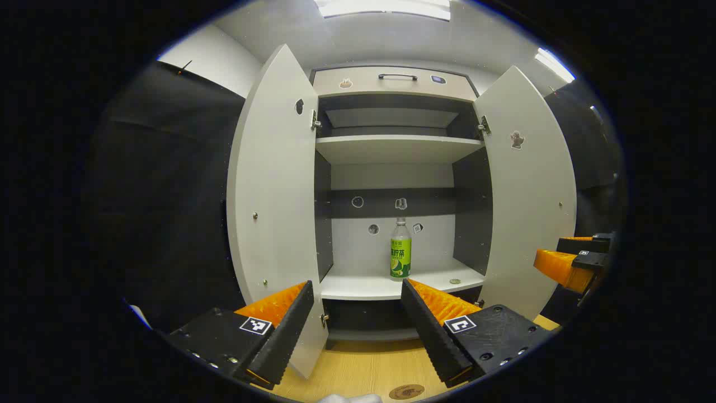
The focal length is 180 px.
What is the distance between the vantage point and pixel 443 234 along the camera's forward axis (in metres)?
0.636

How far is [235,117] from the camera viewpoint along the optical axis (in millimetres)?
728

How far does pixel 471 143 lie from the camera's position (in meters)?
0.394

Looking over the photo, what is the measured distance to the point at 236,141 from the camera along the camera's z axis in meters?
0.145

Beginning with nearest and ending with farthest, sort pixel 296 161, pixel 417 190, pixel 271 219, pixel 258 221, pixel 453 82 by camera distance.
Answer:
pixel 258 221
pixel 271 219
pixel 296 161
pixel 453 82
pixel 417 190

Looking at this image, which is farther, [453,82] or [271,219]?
[453,82]

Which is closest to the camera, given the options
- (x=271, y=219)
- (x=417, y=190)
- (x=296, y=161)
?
(x=271, y=219)

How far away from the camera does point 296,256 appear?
0.932ft

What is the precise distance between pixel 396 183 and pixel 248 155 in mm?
552

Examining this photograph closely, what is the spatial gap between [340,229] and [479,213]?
0.484 metres

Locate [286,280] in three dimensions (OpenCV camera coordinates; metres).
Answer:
(-0.109, 0.134, 0.236)

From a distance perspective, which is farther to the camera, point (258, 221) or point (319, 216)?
point (319, 216)

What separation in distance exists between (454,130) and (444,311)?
0.664 m

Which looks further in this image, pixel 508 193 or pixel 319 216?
pixel 319 216

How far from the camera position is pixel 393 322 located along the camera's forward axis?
469mm

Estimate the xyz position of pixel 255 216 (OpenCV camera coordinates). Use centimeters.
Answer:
(-11.6, 1.6, 18.0)

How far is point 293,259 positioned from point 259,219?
12.1 centimetres

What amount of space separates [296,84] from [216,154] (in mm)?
700

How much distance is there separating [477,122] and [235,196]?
581mm

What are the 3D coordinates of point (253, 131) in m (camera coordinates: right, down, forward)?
(-0.120, -0.094, 0.165)

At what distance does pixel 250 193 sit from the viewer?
6.73 inches

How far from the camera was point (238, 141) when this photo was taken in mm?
146

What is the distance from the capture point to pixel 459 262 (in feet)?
1.865
